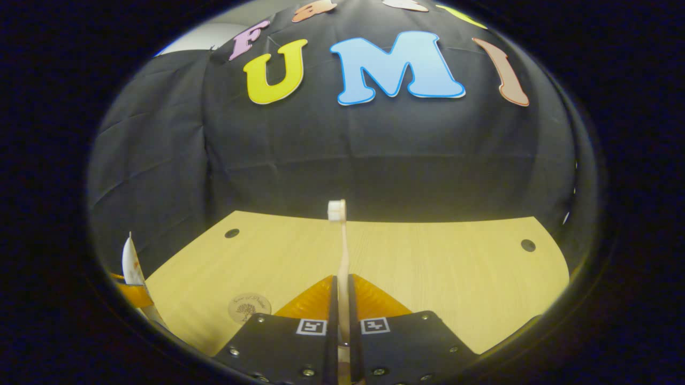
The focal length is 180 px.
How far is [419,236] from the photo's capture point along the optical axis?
0.37 m

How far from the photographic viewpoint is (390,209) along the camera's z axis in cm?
49.5

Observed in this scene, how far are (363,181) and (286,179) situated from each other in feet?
0.89

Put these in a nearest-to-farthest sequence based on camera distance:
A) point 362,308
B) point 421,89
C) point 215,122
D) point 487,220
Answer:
point 362,308 → point 421,89 → point 487,220 → point 215,122

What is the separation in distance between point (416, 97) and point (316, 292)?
0.48m

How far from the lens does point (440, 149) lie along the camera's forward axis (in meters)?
0.38

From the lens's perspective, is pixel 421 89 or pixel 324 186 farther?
pixel 324 186

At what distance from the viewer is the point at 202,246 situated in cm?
36.5

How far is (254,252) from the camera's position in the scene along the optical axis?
36.4cm

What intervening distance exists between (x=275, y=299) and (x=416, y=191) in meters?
0.45

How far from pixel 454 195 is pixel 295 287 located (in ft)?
1.53

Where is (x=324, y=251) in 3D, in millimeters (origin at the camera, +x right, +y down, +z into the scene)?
(-42, 138, 365)

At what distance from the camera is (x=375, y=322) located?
63 mm

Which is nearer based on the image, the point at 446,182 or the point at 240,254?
the point at 240,254

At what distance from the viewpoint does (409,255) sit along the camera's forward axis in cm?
32.1

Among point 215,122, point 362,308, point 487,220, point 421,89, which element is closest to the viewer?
point 362,308

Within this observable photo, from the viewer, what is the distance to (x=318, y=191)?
555mm

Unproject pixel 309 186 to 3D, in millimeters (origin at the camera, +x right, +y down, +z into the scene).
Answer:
(-114, -39, 559)

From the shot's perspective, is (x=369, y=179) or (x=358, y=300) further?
(x=369, y=179)

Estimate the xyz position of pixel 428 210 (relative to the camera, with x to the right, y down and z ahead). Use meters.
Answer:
(0.249, 0.045, 0.455)

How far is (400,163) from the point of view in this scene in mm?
432

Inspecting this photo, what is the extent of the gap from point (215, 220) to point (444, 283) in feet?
3.17

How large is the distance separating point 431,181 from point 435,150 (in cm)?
9.7
